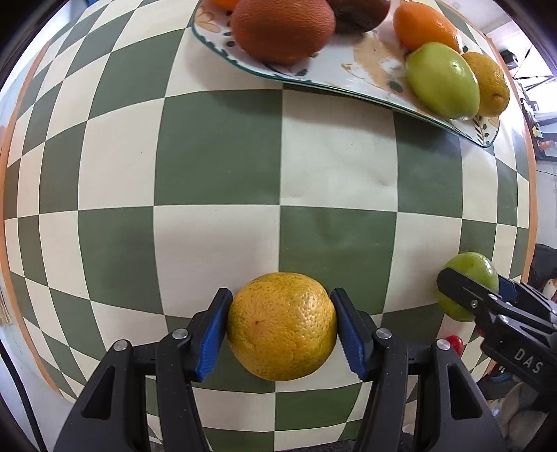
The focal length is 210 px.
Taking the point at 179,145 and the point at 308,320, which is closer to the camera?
the point at 308,320

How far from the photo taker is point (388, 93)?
10.3cm

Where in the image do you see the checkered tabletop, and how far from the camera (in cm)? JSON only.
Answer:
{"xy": [216, 156], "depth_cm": 11.5}

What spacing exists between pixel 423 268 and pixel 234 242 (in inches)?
5.50

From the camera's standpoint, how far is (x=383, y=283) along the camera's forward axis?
0.445 ft

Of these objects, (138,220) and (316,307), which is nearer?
(316,307)

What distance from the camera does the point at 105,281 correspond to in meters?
0.119

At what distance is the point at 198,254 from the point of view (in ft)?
0.402

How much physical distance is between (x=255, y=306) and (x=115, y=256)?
110 millimetres

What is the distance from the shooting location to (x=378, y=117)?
11.9 centimetres

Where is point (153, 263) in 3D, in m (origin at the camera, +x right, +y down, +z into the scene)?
(-0.083, 0.018, 0.121)

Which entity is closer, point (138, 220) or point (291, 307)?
point (291, 307)

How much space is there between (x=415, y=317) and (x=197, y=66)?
0.836 feet

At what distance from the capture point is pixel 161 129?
0.358 ft

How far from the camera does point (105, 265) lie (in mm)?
118

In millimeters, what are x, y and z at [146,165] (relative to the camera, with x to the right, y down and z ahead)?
(-85, -45, 112)

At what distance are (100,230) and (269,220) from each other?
124 millimetres

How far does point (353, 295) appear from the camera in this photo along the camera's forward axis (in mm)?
134
